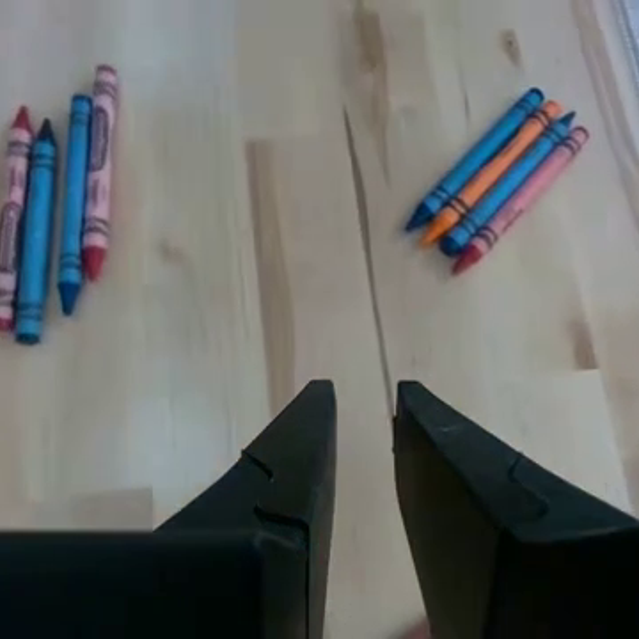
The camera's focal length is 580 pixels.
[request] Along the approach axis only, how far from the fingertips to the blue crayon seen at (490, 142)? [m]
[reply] The fingertips would draw even with the blue crayon seen at (490, 142) after a forward move of 0.162 m.
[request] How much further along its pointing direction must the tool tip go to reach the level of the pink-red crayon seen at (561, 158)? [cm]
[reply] The forward distance from the fingertips along the gripper's axis to the pink-red crayon seen at (561, 158) is 16.0 cm.
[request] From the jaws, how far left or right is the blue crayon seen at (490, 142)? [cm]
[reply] The left/right gap between the gripper fingers and the blue crayon seen at (490, 142) measures 6.2 cm to the right.
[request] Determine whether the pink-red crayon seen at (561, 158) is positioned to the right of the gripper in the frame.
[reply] yep
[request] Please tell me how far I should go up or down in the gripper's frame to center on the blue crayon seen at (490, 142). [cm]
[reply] The TCP, moving up or down in the gripper frame to center on the blue crayon seen at (490, 142), needs to go 3.9 cm up.
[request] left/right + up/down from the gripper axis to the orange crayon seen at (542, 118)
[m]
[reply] Aligning the claw with the orange crayon seen at (542, 118) in the end effector's frame takes 0.087 m to the right and 0.049 m up.
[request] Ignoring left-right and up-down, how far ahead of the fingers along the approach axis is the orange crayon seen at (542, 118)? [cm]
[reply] In the gripper's forward direction, the gap from the tips to the orange crayon seen at (542, 118) measures 17.2 cm.
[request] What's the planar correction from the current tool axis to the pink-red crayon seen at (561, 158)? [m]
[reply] To center the pink-red crayon seen at (561, 158) on the tool axis, the gripper moves 0.093 m to the right and 0.033 m up.
